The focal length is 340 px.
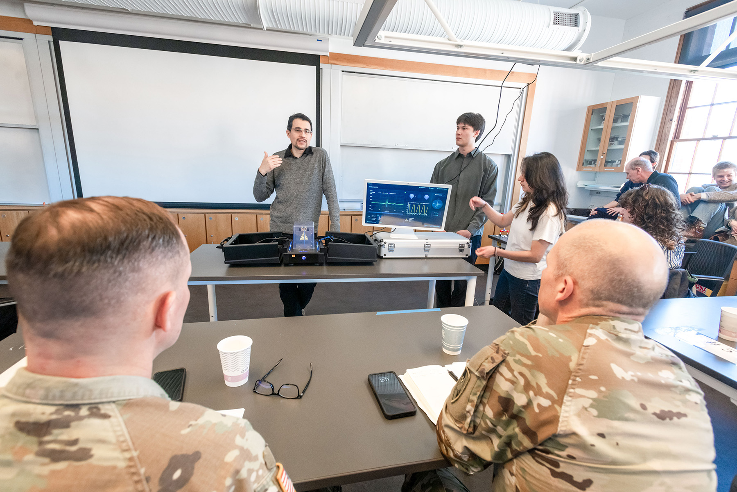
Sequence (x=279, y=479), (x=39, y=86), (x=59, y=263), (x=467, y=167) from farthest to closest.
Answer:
(x=39, y=86) > (x=467, y=167) > (x=279, y=479) > (x=59, y=263)

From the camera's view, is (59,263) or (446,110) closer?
(59,263)

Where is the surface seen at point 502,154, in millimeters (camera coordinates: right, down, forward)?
(1880, -1287, 4812)

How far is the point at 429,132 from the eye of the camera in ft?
14.6

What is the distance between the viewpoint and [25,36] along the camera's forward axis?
336 cm

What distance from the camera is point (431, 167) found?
4.67m

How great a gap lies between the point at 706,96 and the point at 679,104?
0.76 ft

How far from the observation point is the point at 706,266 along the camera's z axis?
103 inches

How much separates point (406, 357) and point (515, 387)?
20.4 inches

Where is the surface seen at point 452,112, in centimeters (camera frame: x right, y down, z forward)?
(109, -172, 443)

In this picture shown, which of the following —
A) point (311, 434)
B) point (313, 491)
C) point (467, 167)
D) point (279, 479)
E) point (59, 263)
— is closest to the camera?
point (59, 263)

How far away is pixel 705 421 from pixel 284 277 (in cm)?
166

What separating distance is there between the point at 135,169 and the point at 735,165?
6.34 meters

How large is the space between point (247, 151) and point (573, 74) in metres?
4.56

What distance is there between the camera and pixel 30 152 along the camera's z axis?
3641 mm

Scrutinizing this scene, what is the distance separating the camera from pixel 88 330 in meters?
0.48

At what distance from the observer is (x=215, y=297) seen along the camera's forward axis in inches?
78.9

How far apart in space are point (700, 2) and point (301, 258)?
513cm

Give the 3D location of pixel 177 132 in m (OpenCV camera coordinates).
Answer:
(-2.16, -1.28, 3.87)

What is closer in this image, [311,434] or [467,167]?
[311,434]

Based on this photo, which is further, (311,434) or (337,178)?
(337,178)

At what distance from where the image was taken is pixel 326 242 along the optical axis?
2.18m

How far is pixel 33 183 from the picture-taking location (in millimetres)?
3711
